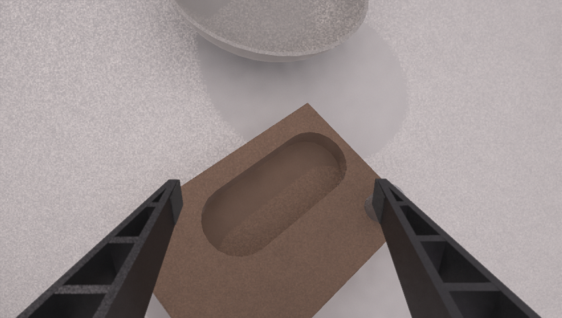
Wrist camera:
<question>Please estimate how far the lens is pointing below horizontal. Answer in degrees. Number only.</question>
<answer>60</answer>
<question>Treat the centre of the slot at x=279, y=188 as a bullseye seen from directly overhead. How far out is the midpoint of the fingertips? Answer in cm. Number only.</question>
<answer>2.3</answer>
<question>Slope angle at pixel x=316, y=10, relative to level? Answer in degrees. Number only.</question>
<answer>33</answer>
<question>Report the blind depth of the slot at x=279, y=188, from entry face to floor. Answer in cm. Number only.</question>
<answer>1.2</answer>
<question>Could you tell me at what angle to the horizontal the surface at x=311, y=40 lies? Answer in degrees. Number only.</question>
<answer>35</answer>
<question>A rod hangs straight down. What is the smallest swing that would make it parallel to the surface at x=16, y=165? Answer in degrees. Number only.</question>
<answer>90</answer>
